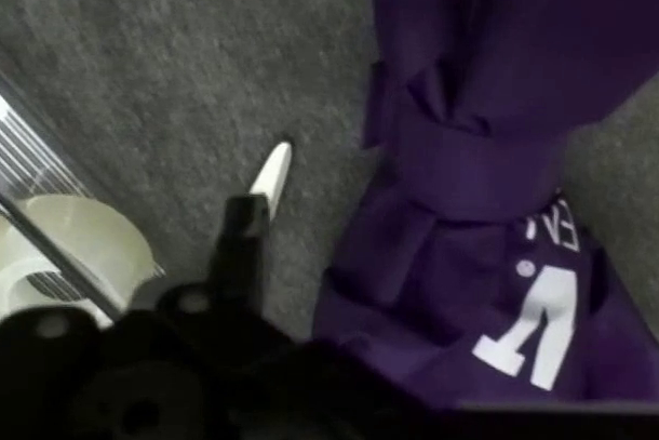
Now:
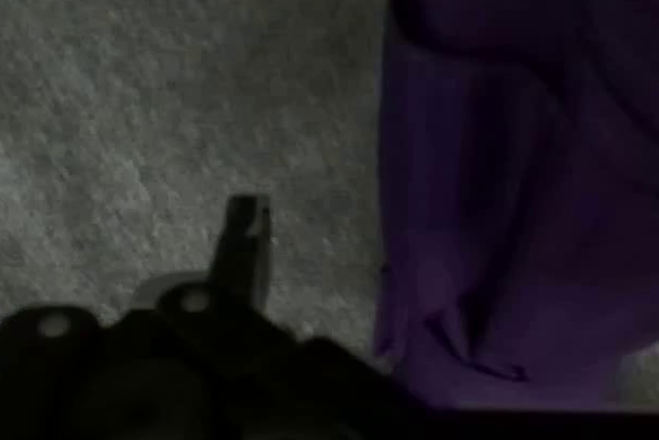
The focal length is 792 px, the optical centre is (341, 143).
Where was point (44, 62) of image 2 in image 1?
out of view
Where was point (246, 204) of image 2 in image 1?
on the gripper
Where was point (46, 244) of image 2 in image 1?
[78, 52]
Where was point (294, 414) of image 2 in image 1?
on the gripper
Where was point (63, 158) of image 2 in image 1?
out of view
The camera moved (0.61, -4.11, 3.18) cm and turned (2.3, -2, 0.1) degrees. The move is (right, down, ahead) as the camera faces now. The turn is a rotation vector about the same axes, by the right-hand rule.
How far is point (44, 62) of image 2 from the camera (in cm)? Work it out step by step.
Same point in image 1: out of view, so can't triangulate
Depth ~ 17.1 cm
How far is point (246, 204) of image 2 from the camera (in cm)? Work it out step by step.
Same point in image 1: it moves with the camera, so can't triangulate
Depth ~ 14.9 cm
